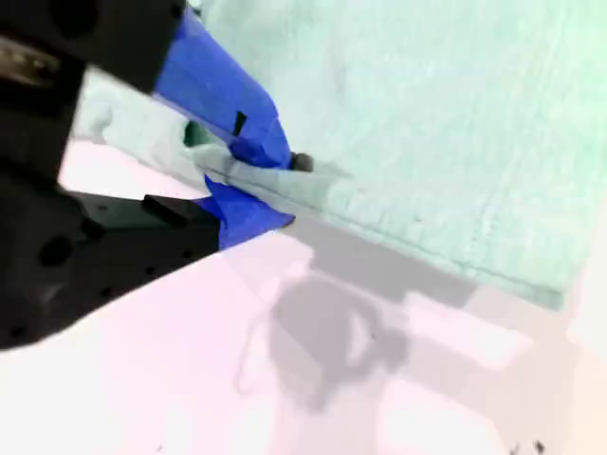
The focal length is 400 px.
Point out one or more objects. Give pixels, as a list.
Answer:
- tshirt (426,115)

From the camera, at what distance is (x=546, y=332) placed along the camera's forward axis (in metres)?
0.115

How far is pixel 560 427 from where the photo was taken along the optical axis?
4.36 inches

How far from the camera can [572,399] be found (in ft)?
0.361

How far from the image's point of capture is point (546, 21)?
11.5 cm

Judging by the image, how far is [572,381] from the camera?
4.35 inches
